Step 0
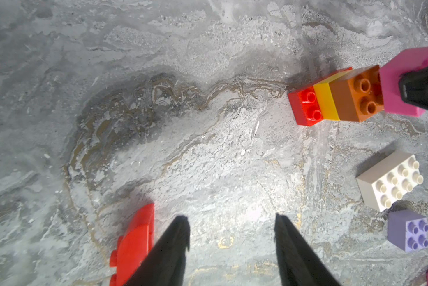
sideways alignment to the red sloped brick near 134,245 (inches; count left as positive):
2.6
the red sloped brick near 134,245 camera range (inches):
5.1
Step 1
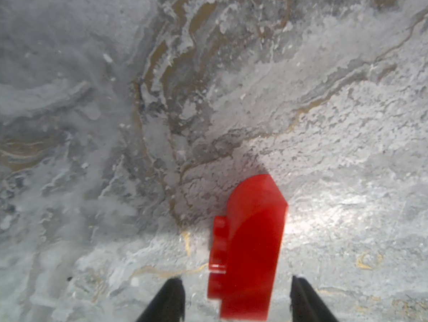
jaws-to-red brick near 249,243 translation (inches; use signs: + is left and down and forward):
(-0.2, -1.0, 0.0)
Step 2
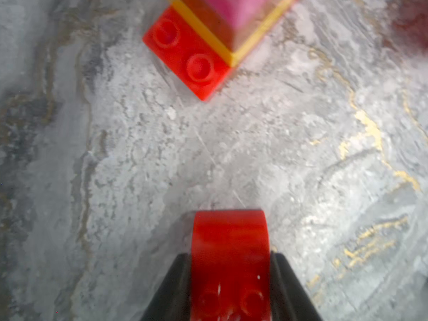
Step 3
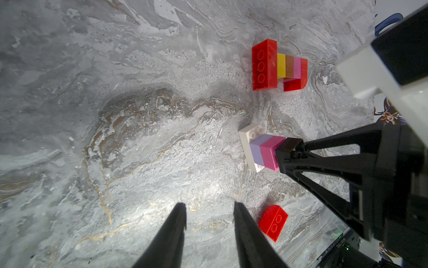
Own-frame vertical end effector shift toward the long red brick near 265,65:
up
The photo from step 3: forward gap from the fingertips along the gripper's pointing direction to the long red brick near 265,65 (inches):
6.7
